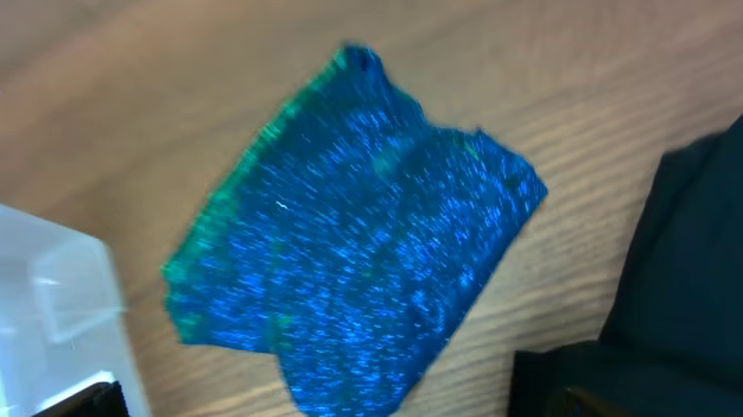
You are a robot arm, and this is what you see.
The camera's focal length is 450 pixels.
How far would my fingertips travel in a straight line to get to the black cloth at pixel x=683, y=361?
Roughly 27.3 centimeters

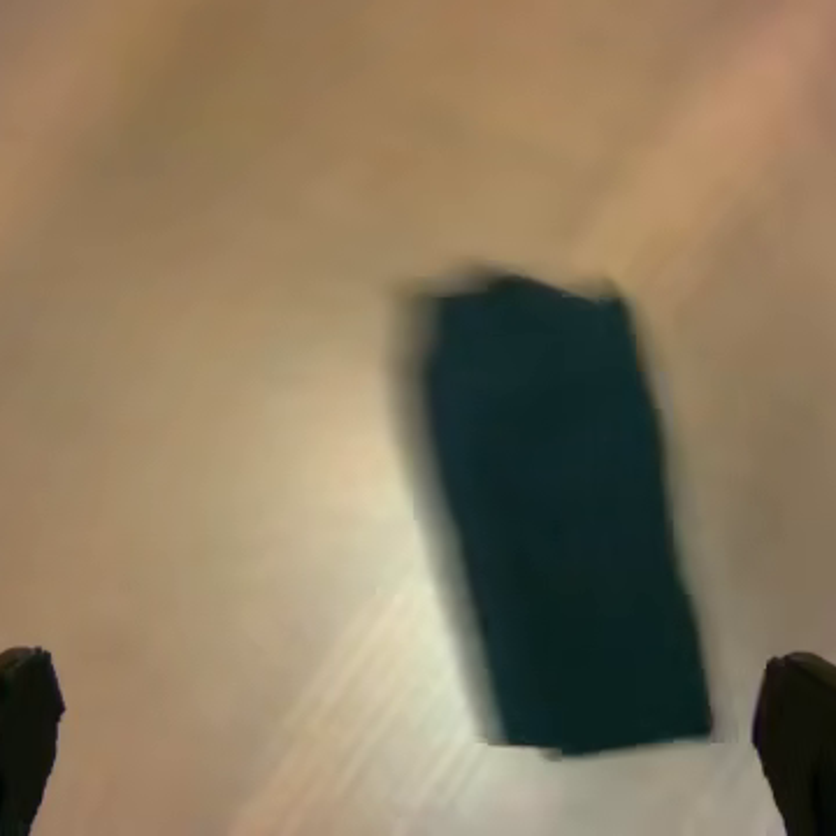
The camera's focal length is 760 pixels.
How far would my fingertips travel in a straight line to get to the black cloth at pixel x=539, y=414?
Roughly 26.0 centimeters

